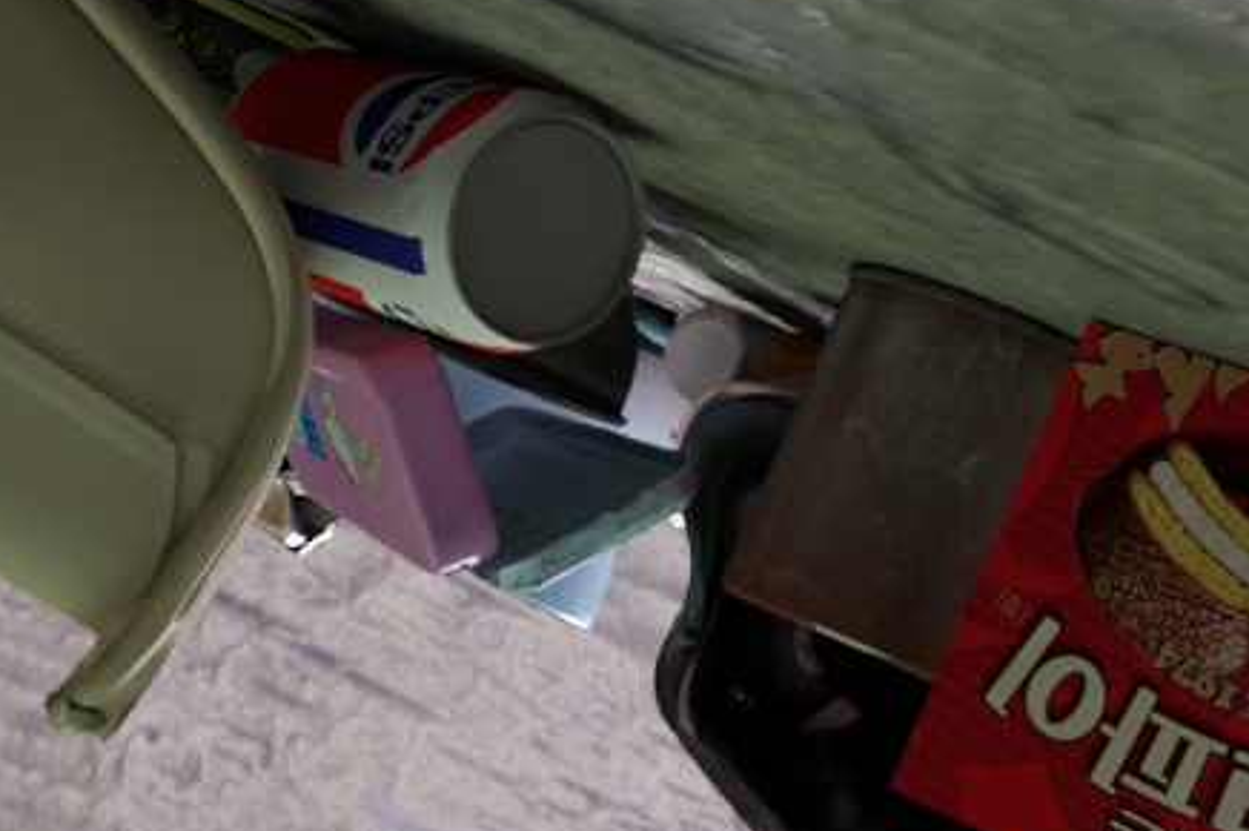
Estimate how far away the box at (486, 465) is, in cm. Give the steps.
Endpoints: (311, 348), (680, 512)
True size ~ 13.5 cm
Size in pixels = sqrt((680 - 311)**2 + (512 - 348)**2) = 404 px
Focal length ~ 2630 px
Distance from the camera = focal length * true size / size in pixels = 2630 * 13.5 / 404 = 87.9 cm
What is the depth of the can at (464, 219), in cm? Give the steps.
Endpoints: (231, 114), (646, 216)
True size ~ 11.9 cm
Size in pixels = sqrt((646 - 231)**2 + (216 - 114)**2) = 427 px
Distance from the camera = focal length * true size / size in pixels = 2630 * 11.9 / 427 = 73.3 cm
